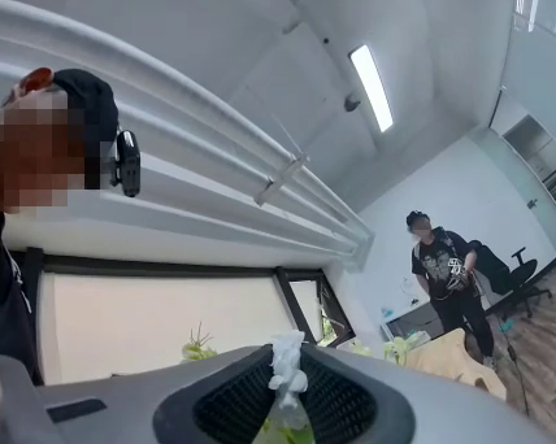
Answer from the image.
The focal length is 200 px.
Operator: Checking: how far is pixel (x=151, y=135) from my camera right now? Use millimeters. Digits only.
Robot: 669
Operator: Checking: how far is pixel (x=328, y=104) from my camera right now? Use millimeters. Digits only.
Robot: 2124
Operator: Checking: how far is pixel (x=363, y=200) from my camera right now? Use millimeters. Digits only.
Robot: 3170
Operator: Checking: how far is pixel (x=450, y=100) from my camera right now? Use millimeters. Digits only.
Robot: 2305
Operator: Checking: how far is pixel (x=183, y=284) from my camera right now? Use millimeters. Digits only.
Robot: 1085
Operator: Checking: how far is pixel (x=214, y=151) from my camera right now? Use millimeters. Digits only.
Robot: 881
